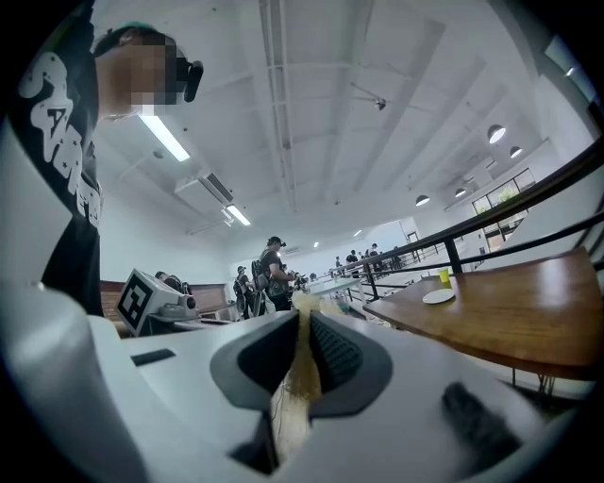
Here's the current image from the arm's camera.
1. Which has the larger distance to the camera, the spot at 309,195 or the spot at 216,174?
The spot at 309,195.
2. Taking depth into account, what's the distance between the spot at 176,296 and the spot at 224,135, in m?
2.82 m.
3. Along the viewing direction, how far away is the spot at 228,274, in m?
4.64 m.
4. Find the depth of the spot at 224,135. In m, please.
1.90 m.
